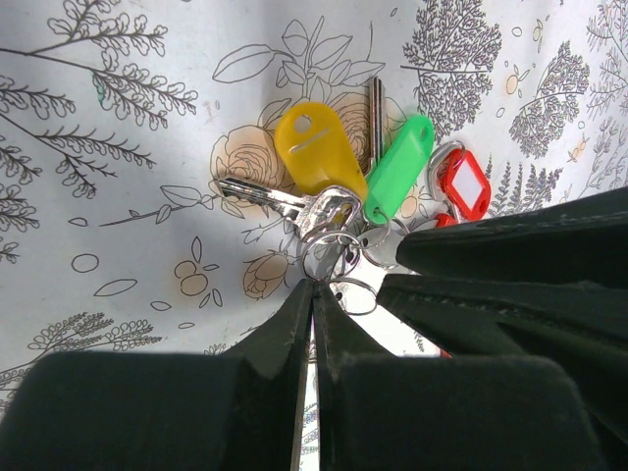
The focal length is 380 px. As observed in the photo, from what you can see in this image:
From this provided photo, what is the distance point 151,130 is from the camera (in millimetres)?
102

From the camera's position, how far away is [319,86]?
0.125 m

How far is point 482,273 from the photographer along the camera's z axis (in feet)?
0.363

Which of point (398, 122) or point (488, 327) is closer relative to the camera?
point (488, 327)

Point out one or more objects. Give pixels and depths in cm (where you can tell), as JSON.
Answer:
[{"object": "thin wire keyring", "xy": [329, 252]}, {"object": "yellow tag", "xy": [319, 152], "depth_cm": 12.2}, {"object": "red tag", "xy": [463, 184], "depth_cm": 18.1}, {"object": "green tag", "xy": [400, 167], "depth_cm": 15.0}]

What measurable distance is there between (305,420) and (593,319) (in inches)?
5.48

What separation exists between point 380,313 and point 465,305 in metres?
0.095

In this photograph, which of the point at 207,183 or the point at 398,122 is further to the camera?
the point at 398,122

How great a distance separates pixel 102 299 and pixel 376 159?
104 millimetres

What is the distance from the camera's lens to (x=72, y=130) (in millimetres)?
92

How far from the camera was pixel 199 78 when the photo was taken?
0.104 meters

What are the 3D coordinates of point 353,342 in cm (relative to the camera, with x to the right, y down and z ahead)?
(0.8, 2.3, 8.6)

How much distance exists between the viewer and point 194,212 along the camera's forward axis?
0.116 metres

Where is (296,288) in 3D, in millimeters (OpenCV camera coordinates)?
(-7, 17, 132)

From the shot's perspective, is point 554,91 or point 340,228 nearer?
point 340,228

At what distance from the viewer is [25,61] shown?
3.28 inches

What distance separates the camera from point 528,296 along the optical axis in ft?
0.267
